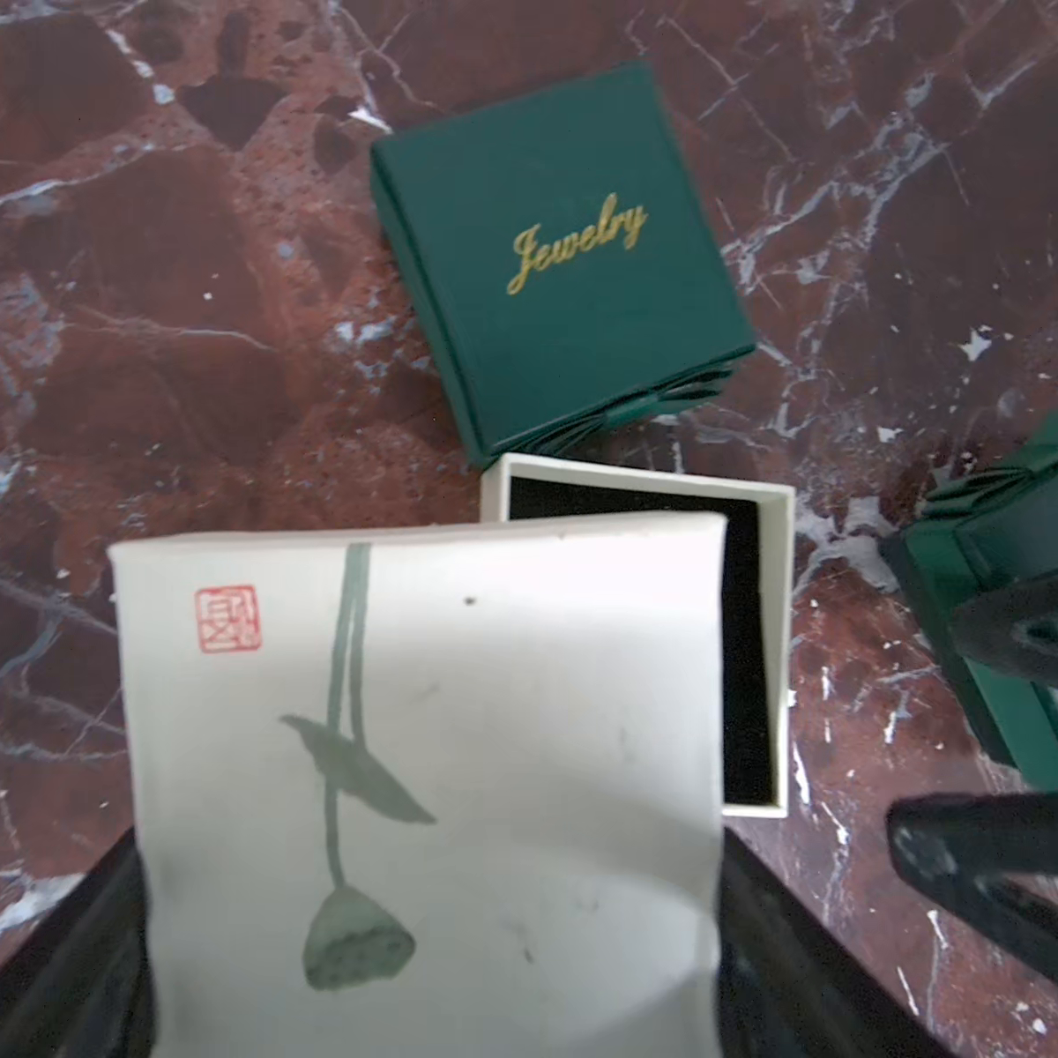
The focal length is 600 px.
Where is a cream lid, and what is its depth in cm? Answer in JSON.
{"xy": [413, 697], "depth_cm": 8.4}
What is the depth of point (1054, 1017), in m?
0.200
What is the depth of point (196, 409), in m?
0.180
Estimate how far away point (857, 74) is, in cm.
22.0
